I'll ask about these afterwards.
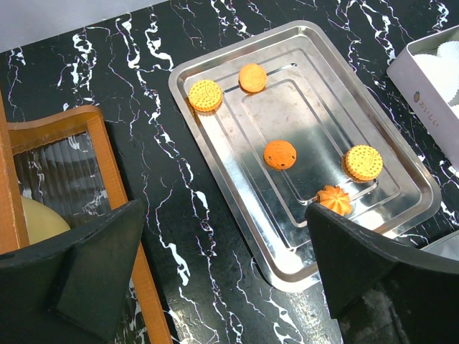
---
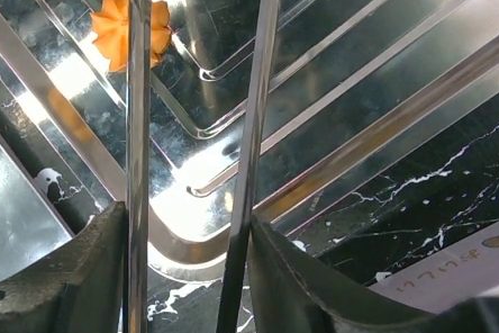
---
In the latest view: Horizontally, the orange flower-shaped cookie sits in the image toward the left.
